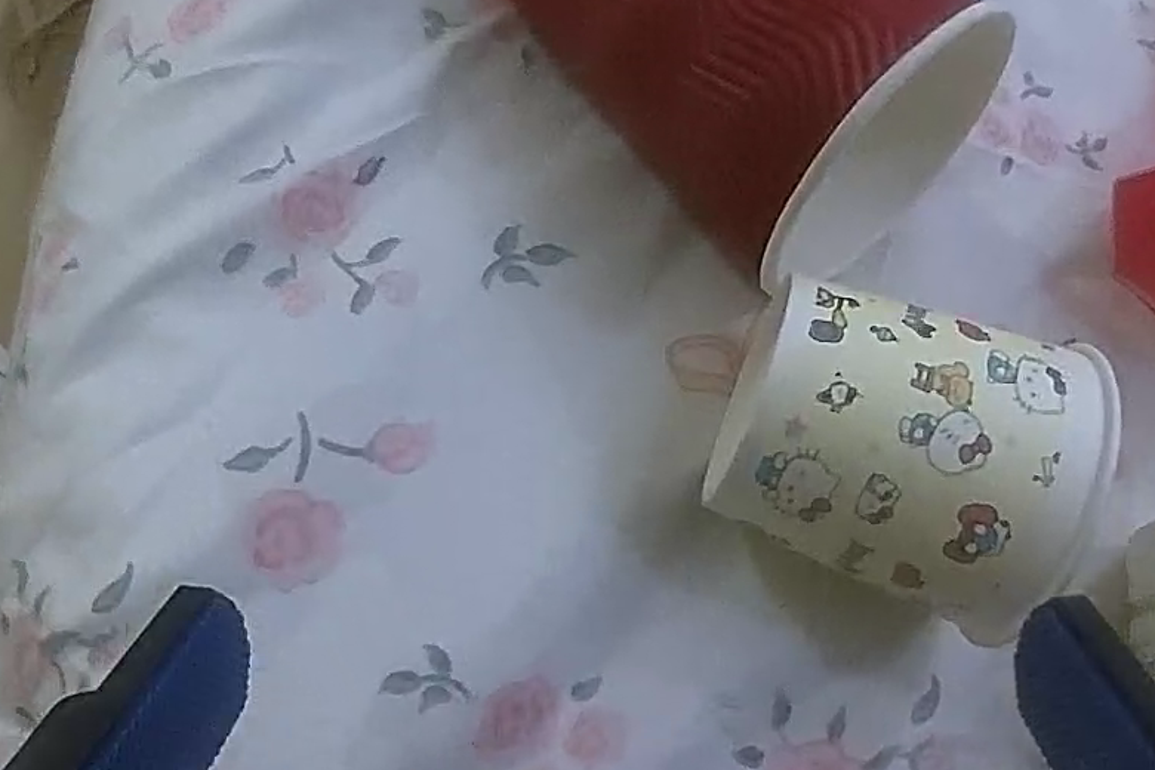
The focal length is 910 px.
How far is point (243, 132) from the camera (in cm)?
20.9
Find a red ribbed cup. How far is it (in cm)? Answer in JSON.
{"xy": [775, 59], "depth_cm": 17.5}
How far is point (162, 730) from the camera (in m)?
0.085
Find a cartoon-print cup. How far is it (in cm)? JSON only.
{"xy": [932, 453], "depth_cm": 16.1}
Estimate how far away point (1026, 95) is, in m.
0.271
